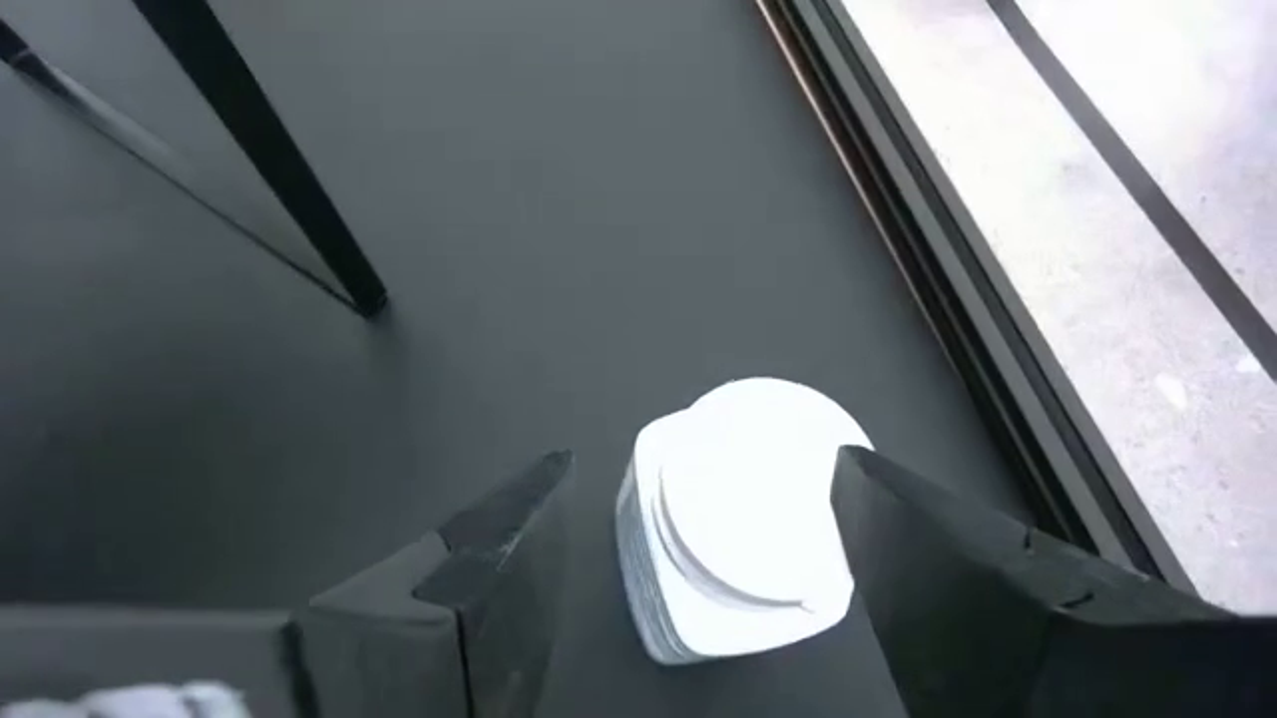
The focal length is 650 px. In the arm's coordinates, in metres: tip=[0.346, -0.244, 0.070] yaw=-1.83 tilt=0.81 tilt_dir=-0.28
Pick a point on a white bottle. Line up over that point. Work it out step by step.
White bottle: at (749, 523)
Going straight down, the gripper lands at: (703, 470)
Gap right in the picture ≈ 0.007 m
Gap up in the picture ≈ -0.010 m
Picture right, in the arm's axes = (cos(yaw), sin(yaw)) = (cos(-1.83), sin(-1.83)) = (-0.256, -0.967)
Picture up, in the arm's axes = (-sin(yaw), cos(yaw)) = (0.967, -0.256)
Move = gap right * picture right + gap up * picture up = 0.007 * (-0.256, -0.967) + (-0.010) * (0.967, -0.256) = (-0.011, -0.004) m
Target = tip + move = (0.346, -0.244) + (-0.011, -0.004) = (0.335, -0.248) m
Distance to move = sqrt((-0.011)^2 + (-0.004)^2) = 0.012 m
Lined up already (within 0.02 m)? 0.012 < 0.02, so yes
